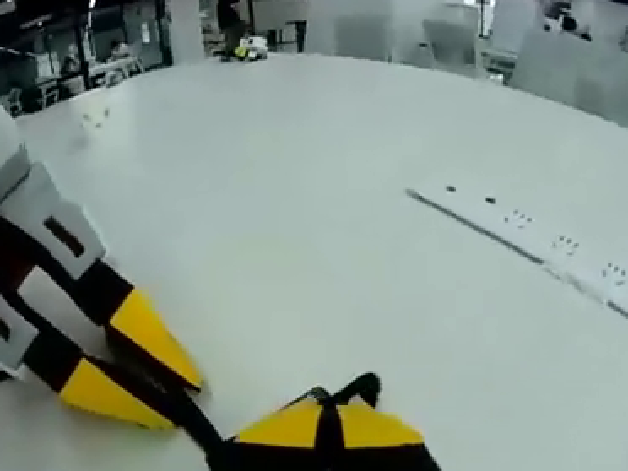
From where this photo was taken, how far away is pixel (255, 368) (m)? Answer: 0.156 meters.
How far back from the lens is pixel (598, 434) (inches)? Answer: Around 3.9 inches.
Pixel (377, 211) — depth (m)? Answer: The camera is 0.261 meters from pixel (377, 211).
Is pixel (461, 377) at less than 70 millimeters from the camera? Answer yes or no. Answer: no
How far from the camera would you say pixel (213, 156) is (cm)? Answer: Pixel (213, 156) sits about 37.9 centimeters away.
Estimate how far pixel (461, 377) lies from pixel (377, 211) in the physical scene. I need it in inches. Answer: Straight line: 5.8 inches.
